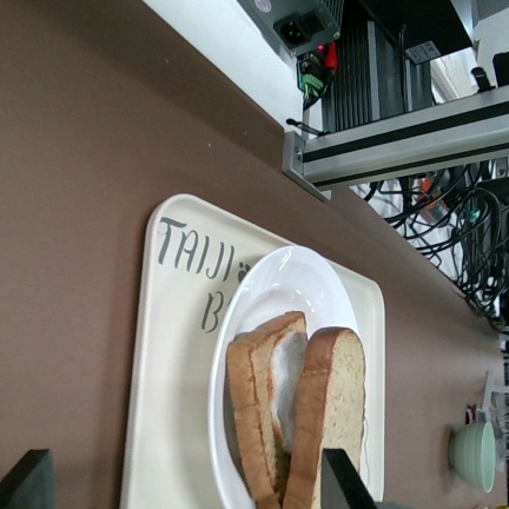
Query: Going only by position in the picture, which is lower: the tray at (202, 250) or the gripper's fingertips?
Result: The gripper's fingertips.
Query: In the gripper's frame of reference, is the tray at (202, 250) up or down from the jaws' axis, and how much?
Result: 7.3 cm up.
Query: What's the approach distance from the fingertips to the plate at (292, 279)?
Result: 22.7 cm.
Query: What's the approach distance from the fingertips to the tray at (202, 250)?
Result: 15.7 cm.
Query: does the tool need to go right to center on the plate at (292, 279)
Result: Yes.
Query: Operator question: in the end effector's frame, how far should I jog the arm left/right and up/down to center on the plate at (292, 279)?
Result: 7.4 cm to the right, 4.8 cm up.
